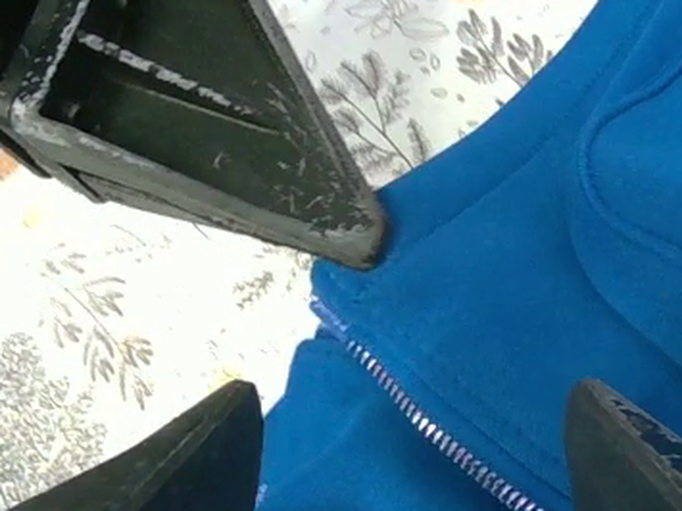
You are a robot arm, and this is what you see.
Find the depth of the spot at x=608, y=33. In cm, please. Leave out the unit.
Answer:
23.2
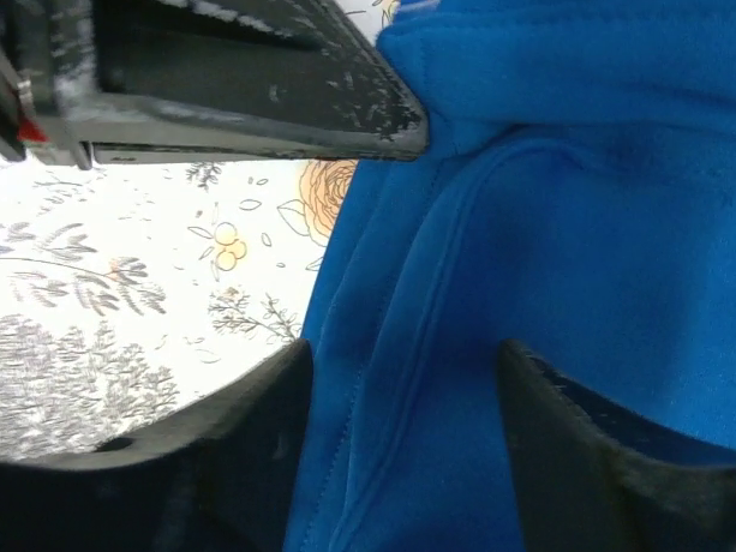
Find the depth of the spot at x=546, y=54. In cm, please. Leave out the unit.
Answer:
12.2
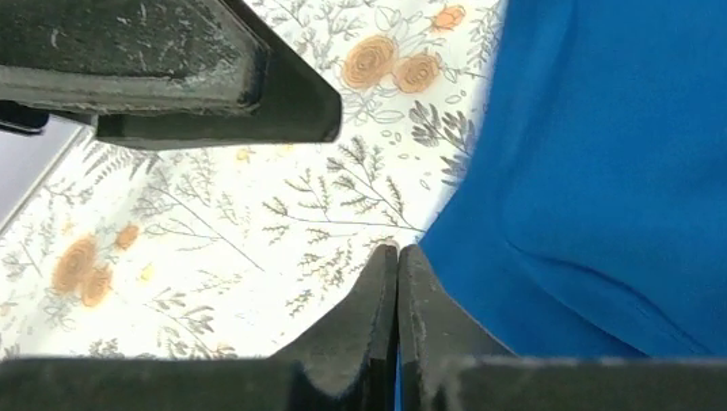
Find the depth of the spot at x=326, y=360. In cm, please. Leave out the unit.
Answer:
7.8
